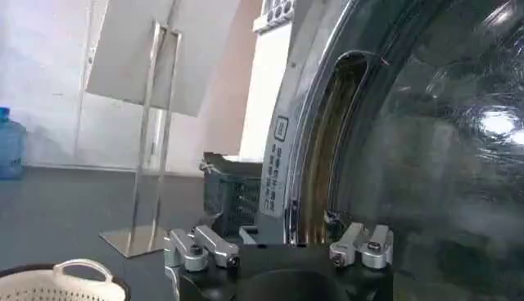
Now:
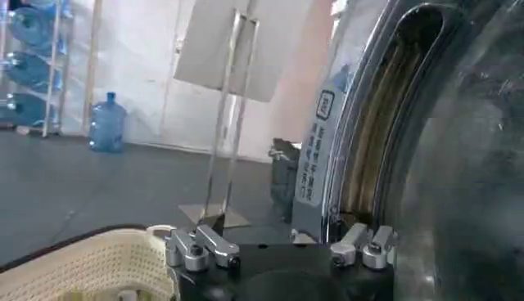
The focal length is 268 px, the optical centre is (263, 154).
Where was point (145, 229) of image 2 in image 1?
[53, 266]
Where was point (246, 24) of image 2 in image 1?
[167, 36]
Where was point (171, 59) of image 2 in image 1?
[83, 70]
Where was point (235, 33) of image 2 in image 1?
[155, 46]
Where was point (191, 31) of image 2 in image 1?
[105, 41]
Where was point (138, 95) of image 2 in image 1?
[42, 110]
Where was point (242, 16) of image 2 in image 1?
[162, 28]
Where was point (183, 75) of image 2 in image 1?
[97, 88]
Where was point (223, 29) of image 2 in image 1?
[142, 40]
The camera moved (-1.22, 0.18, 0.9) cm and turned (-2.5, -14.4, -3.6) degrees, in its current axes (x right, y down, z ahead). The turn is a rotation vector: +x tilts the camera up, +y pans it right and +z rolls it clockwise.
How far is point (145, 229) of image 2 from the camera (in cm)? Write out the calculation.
Same point in image 1: (53, 266)
Lens distortion: small
Without the rotation = (53, 266) rotated by (2.5, 14.4, 3.6) degrees = (143, 228)
Parallax in x = 143 − 145 = -2 px, too small to triangulate
Depth ≈ 69.5 cm
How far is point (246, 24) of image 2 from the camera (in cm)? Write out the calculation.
Same point in image 1: (167, 36)
Lens distortion: small
Without the rotation = (167, 36) rotated by (2.5, 14.4, 3.6) degrees = (244, 25)
Parallax in x = 244 − 246 = -2 px, too small to triangulate
Depth ≈ 138.7 cm
